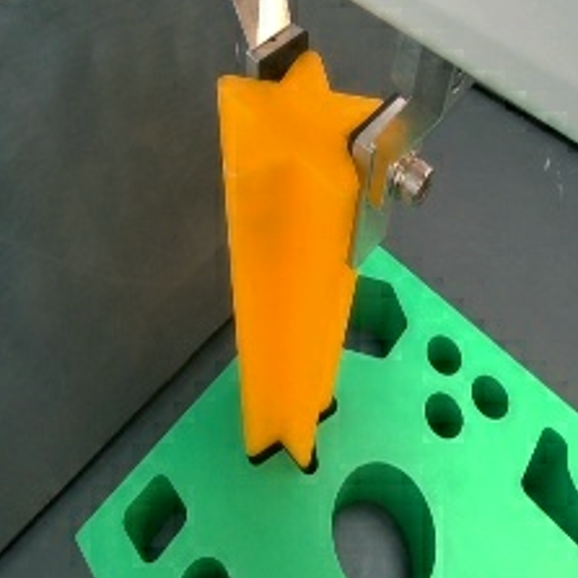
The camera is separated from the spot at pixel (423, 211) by 394 millimeters.
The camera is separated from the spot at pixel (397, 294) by 280 millimeters.
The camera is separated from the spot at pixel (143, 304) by 286 millimeters.
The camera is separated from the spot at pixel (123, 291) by 278 millimeters.
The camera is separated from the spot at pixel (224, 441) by 231 millimeters.
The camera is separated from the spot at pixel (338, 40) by 393 millimeters.
